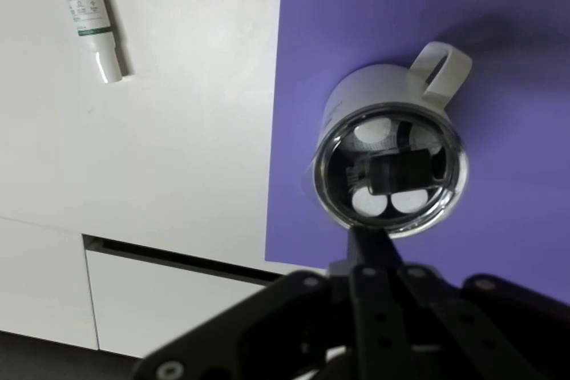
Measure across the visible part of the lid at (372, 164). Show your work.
True size ≈ 8.4 cm
Edges: (316, 153), (465, 183)
Size in pixels = √((465 - 316)² + (183 - 153)²) = 152 px
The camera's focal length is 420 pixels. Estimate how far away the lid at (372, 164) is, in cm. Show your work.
Depth = focal length · true size / size in pixels = 420 · 8.4 / 152 = 23.2 cm
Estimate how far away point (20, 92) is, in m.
0.344
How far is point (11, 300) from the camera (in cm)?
47.9
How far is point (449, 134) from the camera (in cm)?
21.9
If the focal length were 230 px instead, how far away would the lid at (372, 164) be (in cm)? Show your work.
Depth = focal length · true size / size in pixels = 230 · 8.4 / 152 = 12.7 cm
